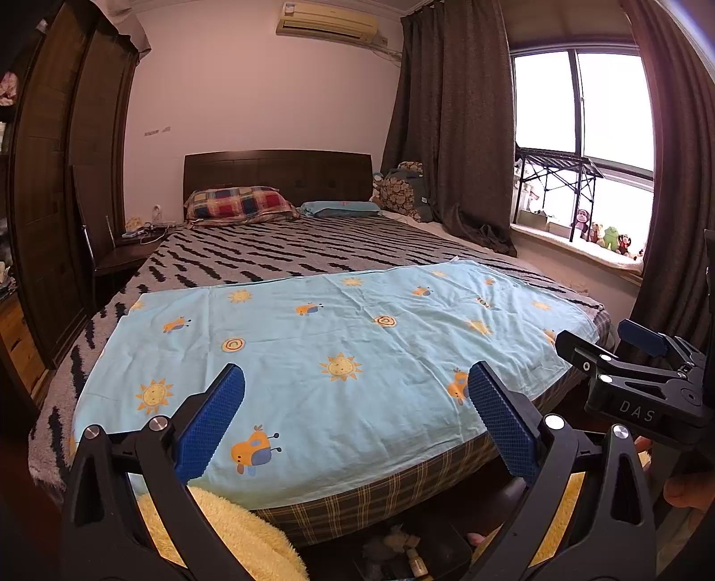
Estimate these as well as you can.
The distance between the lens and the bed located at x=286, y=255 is 0.95 metres.
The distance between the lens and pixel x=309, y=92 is 1.73 metres.
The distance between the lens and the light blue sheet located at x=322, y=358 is 0.42 metres.
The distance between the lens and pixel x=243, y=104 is 1.57 metres.
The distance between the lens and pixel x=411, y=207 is 1.88 metres.
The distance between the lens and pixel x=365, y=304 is 0.60 metres.
